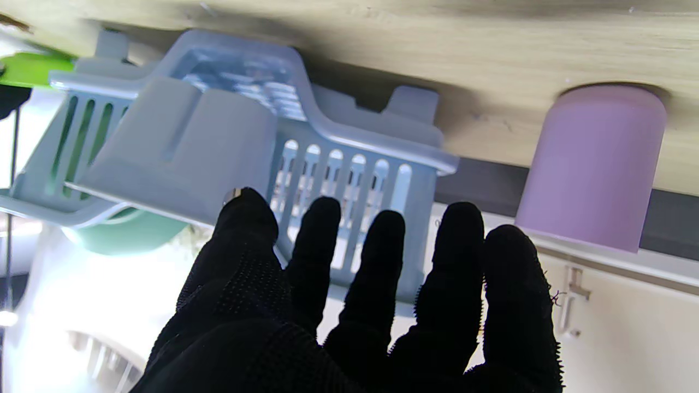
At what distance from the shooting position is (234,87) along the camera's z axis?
30.4cm

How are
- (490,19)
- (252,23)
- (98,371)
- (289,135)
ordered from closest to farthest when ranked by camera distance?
(490,19)
(252,23)
(289,135)
(98,371)

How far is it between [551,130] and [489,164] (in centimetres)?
34.4

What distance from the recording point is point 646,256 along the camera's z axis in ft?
1.478

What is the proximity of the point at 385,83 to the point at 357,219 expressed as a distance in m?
0.128

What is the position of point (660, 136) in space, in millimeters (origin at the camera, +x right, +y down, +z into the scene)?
(205, -42, 188)

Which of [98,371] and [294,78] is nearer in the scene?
[294,78]

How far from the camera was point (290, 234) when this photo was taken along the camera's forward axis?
258 millimetres

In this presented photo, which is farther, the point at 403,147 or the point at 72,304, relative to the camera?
the point at 72,304

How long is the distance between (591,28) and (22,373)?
1.640m

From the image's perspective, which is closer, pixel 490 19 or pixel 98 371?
pixel 490 19

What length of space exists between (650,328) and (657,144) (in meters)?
0.425

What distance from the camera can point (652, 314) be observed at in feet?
1.439

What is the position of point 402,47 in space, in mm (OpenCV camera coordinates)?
(43, -106, 205)

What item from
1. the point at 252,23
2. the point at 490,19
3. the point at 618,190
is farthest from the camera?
the point at 252,23

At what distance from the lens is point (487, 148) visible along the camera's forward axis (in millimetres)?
427

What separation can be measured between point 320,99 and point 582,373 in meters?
0.561

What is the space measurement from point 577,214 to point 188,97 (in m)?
0.276

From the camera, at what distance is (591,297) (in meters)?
0.466

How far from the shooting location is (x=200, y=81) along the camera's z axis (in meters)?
0.290

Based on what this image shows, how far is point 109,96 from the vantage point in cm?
27.8

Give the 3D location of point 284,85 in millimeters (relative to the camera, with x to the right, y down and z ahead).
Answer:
(-50, -106, 272)

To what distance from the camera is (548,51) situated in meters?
0.172
